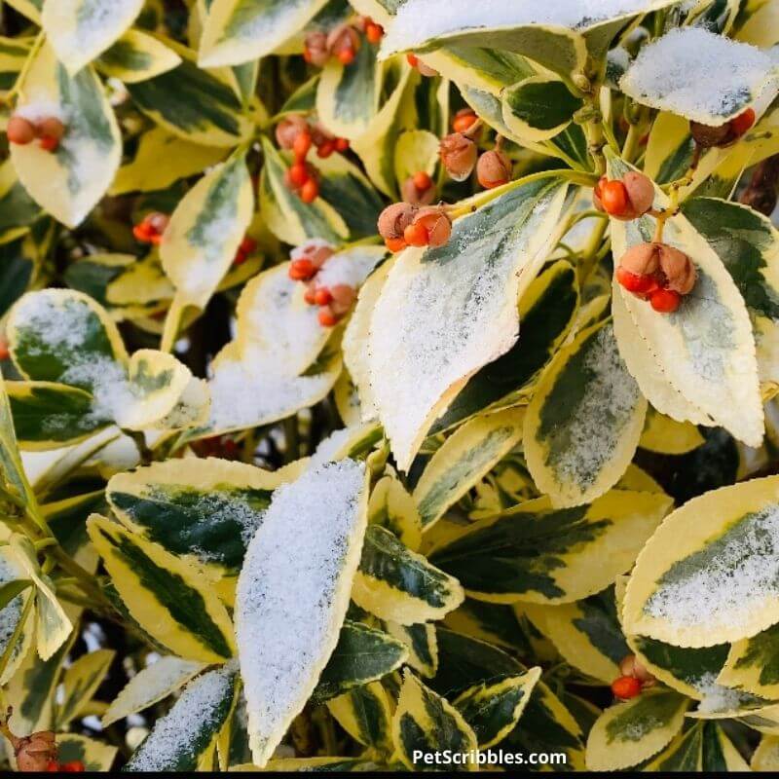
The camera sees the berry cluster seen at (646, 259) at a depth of 10.6 in.
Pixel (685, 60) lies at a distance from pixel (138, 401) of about 5.5 in.
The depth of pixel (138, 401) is 13.5 in.
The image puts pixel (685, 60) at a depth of 10.9 in.
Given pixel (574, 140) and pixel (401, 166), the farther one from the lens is pixel (401, 166).
